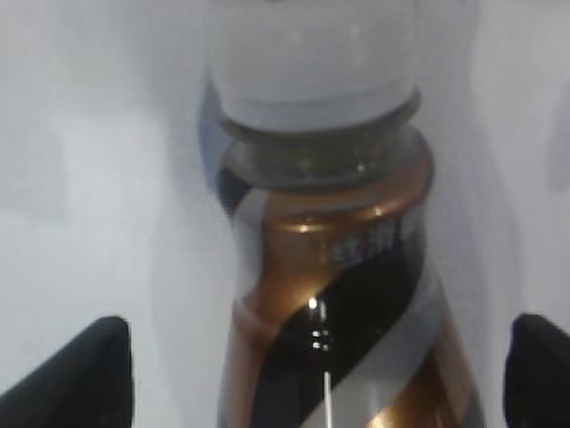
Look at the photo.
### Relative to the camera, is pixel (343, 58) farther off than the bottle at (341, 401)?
no

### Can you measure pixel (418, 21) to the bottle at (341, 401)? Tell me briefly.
Roughly 7.2 centimetres.

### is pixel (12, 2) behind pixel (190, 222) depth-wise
no

